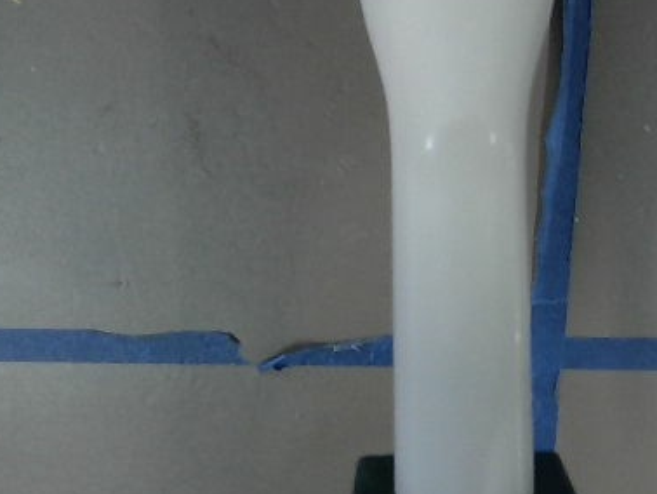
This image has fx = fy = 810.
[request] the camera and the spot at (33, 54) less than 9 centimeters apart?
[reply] no
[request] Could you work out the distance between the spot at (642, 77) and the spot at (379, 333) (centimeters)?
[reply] It comes to 9.5 centimeters.
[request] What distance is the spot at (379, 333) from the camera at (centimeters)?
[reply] About 21.9 centimeters from the camera.
